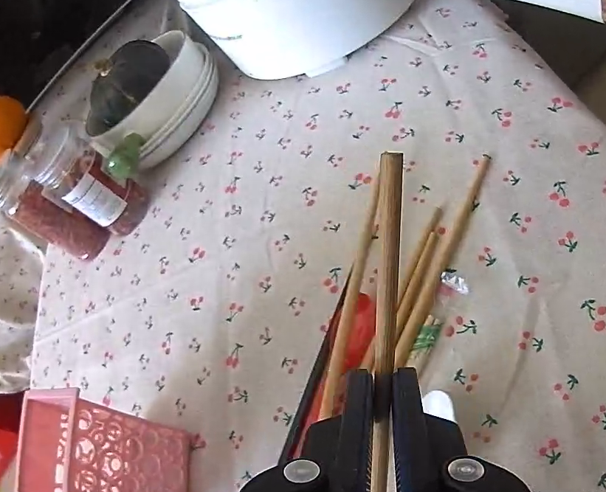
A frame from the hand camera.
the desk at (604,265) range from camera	19.6 centimeters
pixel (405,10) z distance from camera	36.2 centimeters
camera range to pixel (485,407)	20.0 centimeters
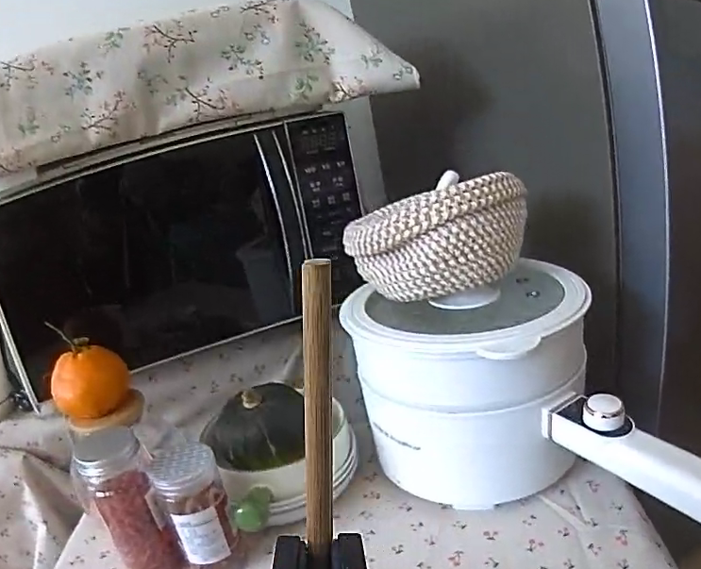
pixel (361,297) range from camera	56.8 centimeters
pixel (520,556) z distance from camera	43.3 centimeters
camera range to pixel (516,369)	43.9 centimeters
